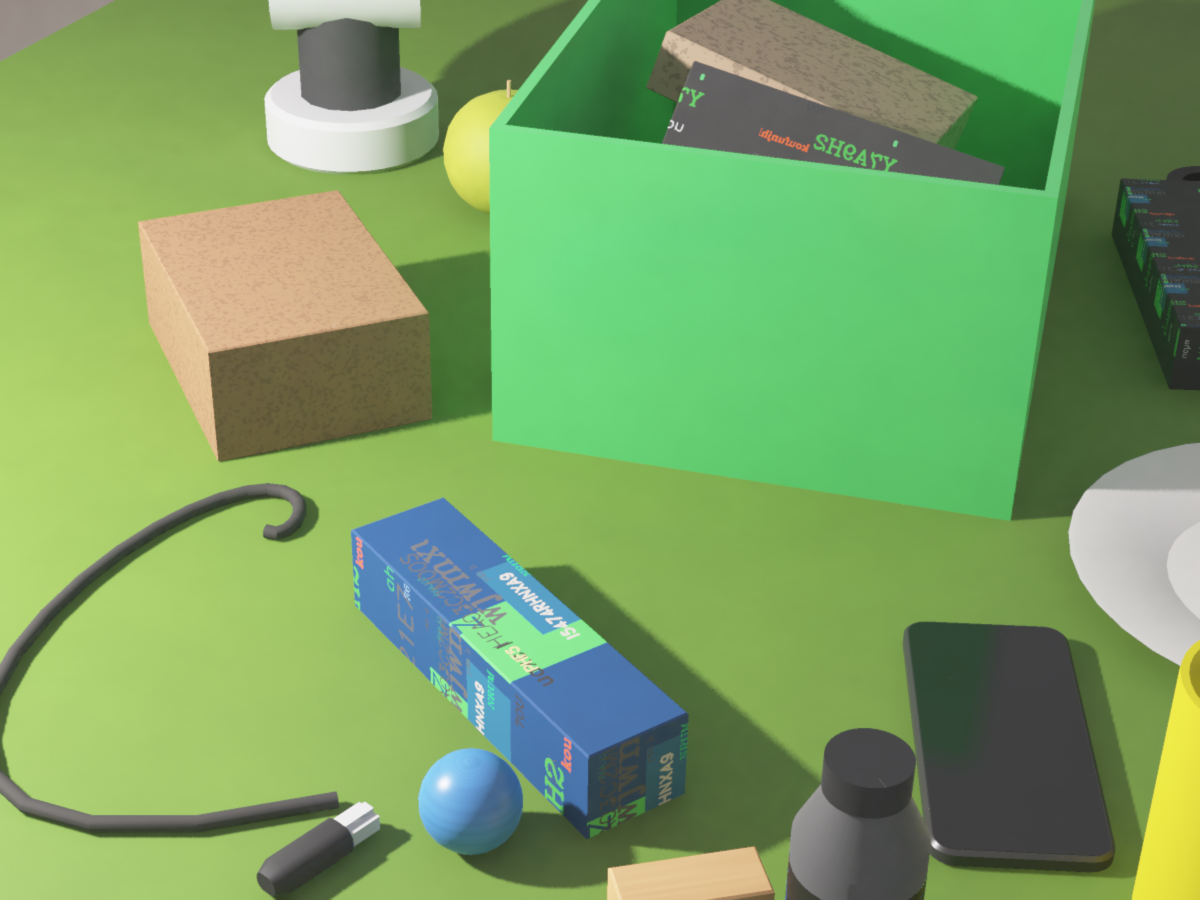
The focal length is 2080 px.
Between the phone seen at 1004,749 and the ball seen at 471,801, the distance is 223 mm.
Along the camera's viewing axis, the spot at 270,305 is 1037 mm out.
Of the ball seen at 471,801 and the box seen at 285,324, the more distant from the viewpoint is the box.
